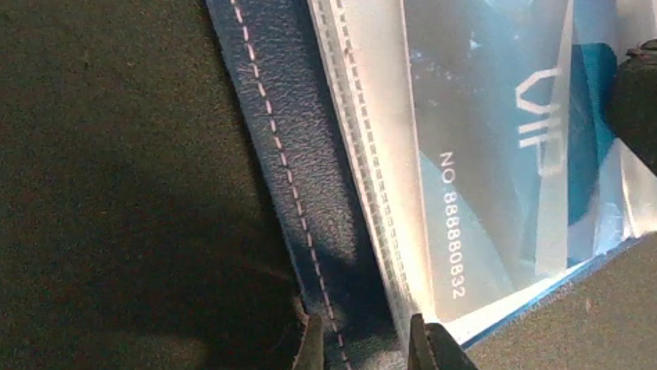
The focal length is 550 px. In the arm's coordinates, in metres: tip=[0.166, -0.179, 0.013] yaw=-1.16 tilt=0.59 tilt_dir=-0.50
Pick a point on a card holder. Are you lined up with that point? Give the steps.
Card holder: at (244, 61)
Spot straight below the gripper: (358, 342)
Error right in the picture ≈ -0.020 m
Error up in the picture ≈ 0.049 m
Picture right, in the arm's axes = (cos(yaw), sin(yaw)) = (cos(-1.16), sin(-1.16)) = (0.399, -0.917)
Picture up, in the arm's axes = (-sin(yaw), cos(yaw)) = (0.917, 0.399)
Move = error right * picture right + error up * picture up = -0.020 * (0.399, -0.917) + 0.049 * (0.917, 0.399) = (0.037, 0.038) m
Target = tip + move = (0.166, -0.179) + (0.037, 0.038) = (0.203, -0.141) m
Length of the move = sqrt(0.037^2 + 0.038^2) = 0.053 m
Lined up (within 0.02 m)? 0.053 >= 0.02, so no
